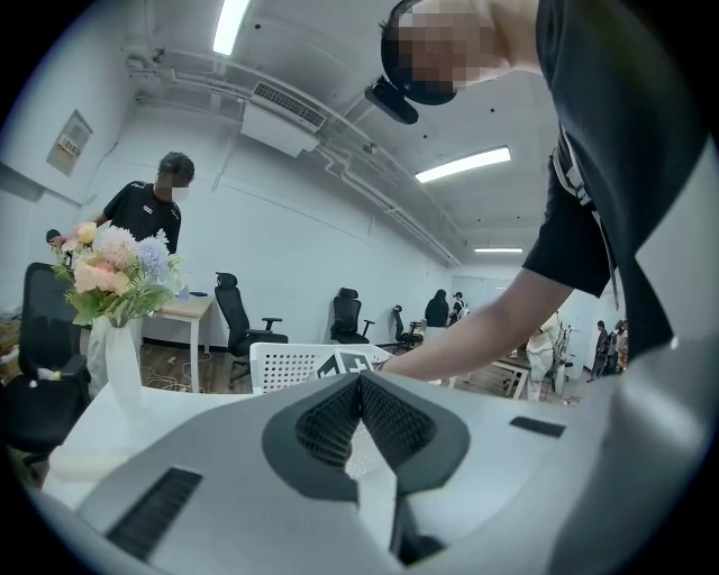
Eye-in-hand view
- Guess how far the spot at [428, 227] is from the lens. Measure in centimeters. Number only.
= 409.0
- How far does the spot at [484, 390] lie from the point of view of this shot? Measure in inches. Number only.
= 88.4
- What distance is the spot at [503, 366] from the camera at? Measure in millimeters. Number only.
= 3059
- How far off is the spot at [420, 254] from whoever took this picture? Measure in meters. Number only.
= 4.541
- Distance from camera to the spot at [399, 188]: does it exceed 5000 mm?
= no
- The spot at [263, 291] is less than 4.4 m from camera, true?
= yes
